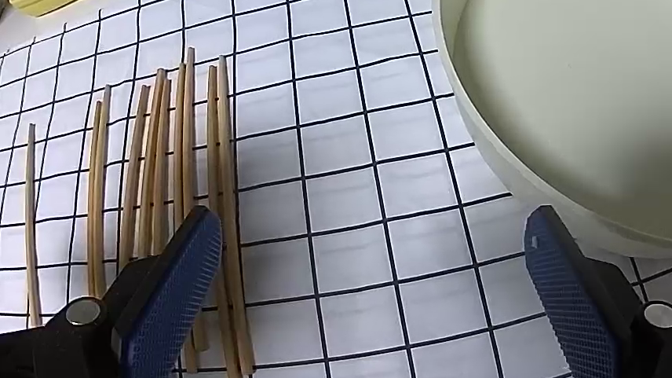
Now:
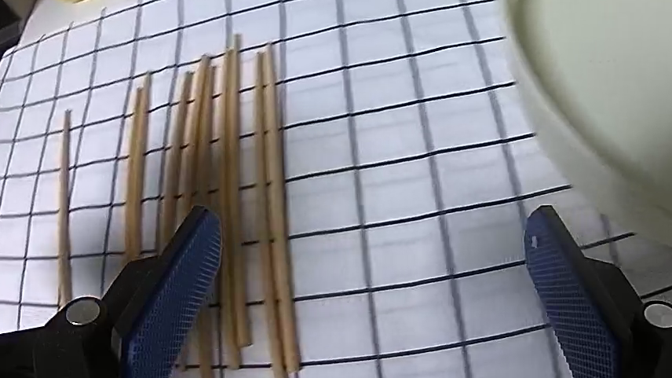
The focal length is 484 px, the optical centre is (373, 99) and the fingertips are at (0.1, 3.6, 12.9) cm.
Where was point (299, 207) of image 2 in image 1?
[250, 216]
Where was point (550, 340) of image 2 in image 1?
[495, 342]
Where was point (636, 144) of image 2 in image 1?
[579, 153]
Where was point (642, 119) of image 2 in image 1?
[587, 128]
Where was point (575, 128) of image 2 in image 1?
[509, 141]
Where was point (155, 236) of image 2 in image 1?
[115, 246]
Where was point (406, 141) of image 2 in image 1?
[351, 151]
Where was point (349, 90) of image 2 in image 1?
[297, 102]
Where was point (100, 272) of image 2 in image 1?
[65, 282]
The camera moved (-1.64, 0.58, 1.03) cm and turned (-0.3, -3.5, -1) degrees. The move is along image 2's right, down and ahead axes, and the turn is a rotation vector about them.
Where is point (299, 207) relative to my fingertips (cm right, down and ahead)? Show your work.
Match in image 1: (250, 216)
Lens distortion: too large to triangulate
Estimated depth ≈ 29.5 cm
Right of the camera = (x - centre x) × depth / focal length = (299 - 373) × 29.5 / 484 = -4.5 cm
Down from the camera = (y - centre y) × depth / focal length = (207 - 99) × 29.5 / 484 = 6.6 cm
Offset = (right, down, depth) - fingertips = (-4.5, 6.6, 29.5) - (0.1, 3.6, 12.9) = (-4.6, 3.0, 16.6) cm
Is that point where the fingertips would close? no
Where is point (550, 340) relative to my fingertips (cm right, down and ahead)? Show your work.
Match in image 1: (495, 342)
Lens distortion: too large to triangulate
Estimated depth ≈ 22.5 cm
Right of the camera ≈ 9.6 cm
Down from the camera ≈ 13.0 cm
Offset = (right, down, depth) - fingertips = (9.6, 13.0, 22.5) - (0.1, 3.6, 12.9) = (9.5, 9.4, 9.6) cm
Is that point where the fingertips would close? no
